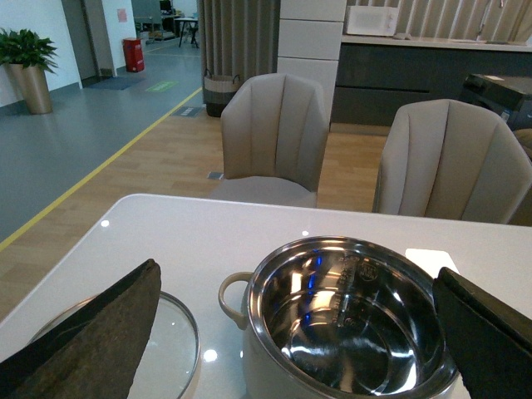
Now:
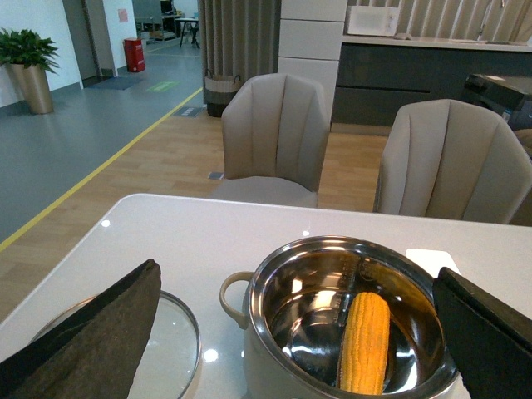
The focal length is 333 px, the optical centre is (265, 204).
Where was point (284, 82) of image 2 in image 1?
[283, 82]
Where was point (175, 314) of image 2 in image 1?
[174, 315]
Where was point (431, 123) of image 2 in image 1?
[431, 123]
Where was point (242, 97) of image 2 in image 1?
[241, 97]
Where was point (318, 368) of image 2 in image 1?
[317, 369]
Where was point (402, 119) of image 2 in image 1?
[401, 119]
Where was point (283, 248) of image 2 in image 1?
[282, 249]
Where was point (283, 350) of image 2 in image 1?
[282, 350]
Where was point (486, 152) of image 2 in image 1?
[485, 152]
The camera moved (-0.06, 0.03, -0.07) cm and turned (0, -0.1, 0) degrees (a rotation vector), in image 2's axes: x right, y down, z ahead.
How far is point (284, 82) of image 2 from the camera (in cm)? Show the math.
Match in image 1: (283, 82)
Lens distortion: small
With the camera's turn undone = (283, 82) rotated by (0, 0.1, 0) degrees = (284, 82)
Disparity in x = 284 − 284 = 0 px, too small to triangulate
Depth by eye ≈ 145.0 cm
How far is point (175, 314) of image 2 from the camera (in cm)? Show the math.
Match in image 1: (174, 315)
Lens distortion: small
With the camera's turn undone = (174, 315) rotated by (0, 0.1, 0) degrees = (175, 315)
Disparity in y = 315 − 314 = 1 px, too small to triangulate
Depth by eye ≈ 51.6 cm
